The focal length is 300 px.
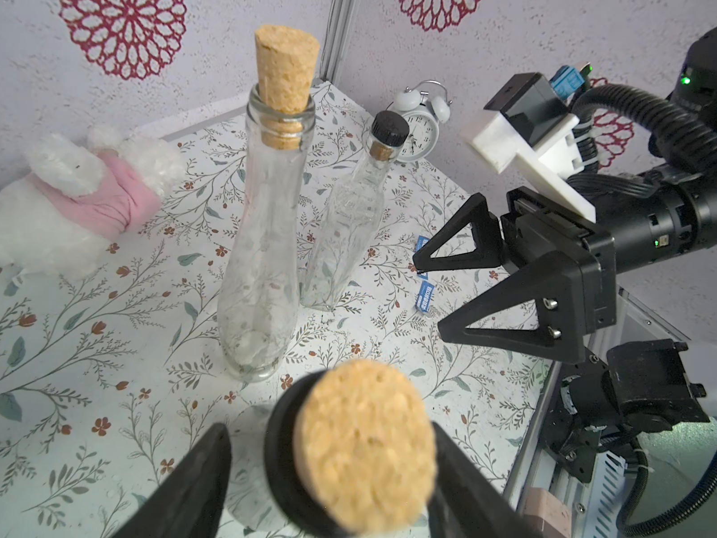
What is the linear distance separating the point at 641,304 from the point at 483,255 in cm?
61.4

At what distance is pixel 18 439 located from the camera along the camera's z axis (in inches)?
10.15

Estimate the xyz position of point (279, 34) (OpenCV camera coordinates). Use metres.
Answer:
(-0.027, -0.075, 0.100)

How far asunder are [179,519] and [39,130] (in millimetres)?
561

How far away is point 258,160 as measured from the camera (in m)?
0.13

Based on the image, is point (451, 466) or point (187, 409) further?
point (187, 409)

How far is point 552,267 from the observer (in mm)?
179

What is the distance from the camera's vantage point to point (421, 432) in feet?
0.21

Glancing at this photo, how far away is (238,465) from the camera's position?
147 mm

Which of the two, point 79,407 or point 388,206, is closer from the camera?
point 79,407

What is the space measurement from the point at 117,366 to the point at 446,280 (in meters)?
0.47

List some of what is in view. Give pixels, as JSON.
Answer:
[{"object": "cork", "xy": [366, 446]}]

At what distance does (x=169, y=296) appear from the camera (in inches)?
14.39

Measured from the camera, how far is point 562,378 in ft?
1.63

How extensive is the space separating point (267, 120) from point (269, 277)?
103mm

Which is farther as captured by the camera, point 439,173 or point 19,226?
point 439,173

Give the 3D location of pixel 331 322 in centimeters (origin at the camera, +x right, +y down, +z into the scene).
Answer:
(-4.0, 7.0, 41.9)

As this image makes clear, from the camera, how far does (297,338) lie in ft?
1.29
